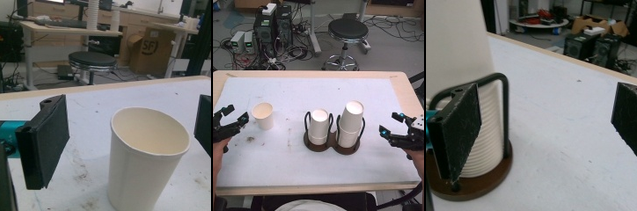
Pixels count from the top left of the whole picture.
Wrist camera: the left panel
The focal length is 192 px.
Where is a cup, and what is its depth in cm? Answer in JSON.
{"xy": [148, 160], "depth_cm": 14.4}
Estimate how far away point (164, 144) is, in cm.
19.8
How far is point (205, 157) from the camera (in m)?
0.291
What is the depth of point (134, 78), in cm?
260.7
